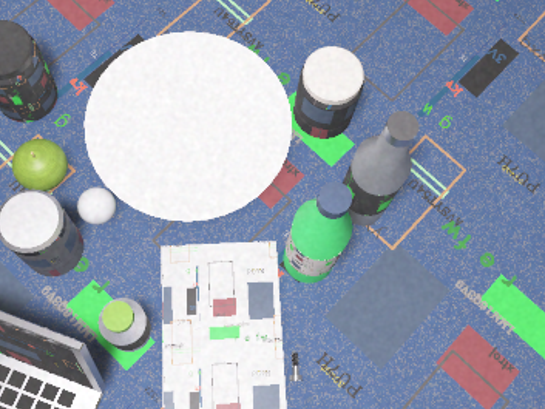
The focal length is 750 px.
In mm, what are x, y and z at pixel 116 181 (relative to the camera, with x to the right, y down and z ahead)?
(-182, -27, 883)

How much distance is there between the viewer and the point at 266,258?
87.1 centimetres

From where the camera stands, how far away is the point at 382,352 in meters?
0.86

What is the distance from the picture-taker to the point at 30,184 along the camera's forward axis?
0.85 meters

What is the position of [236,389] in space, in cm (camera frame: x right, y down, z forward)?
(-3.8, 20.1, 82.6)

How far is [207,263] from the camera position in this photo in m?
0.87

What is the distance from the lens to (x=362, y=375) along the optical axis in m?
0.85

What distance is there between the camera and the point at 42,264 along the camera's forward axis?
799 mm

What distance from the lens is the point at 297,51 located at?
3.164ft

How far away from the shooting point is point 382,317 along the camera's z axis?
2.847ft

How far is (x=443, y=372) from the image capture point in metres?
0.85

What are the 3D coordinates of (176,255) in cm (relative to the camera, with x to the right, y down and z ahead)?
(-10.9, 5.8, 86.6)
